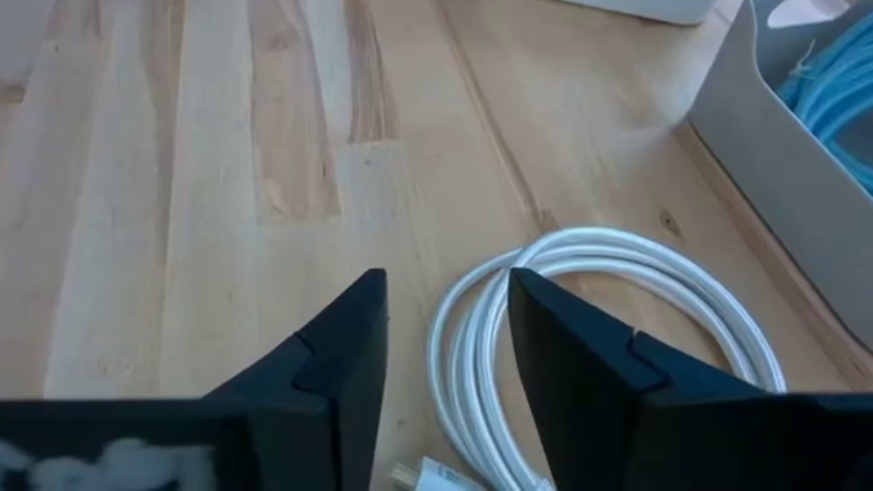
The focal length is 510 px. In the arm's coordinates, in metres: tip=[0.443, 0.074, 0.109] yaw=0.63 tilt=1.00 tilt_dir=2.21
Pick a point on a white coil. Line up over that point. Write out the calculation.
White coil: at (637, 257)
Spot straight below the gripper: (441, 428)
Gap right in the picture ≈ 0.099 m
Gap up in the picture ≈ 0.080 m
Picture right, in the arm's axes = (cos(yaw), sin(yaw)) = (cos(0.63), sin(0.63)) = (0.808, 0.589)
Picture up, in the arm's axes = (-sin(yaw), cos(yaw)) = (-0.589, 0.808)
Move = gap right × picture right + gap up × picture up = 0.099 × (0.808, 0.589) + 0.080 × (-0.589, 0.808) = (0.033, 0.123) m
Target = tip + move = (0.443, 0.074) + (0.033, 0.123) = (0.476, 0.197) m
Length of the move = √(0.033² + 0.123²) = 0.127 m
Lined up to begin with (within 0.02 m)? 0.127 ≥ 0.02, so no
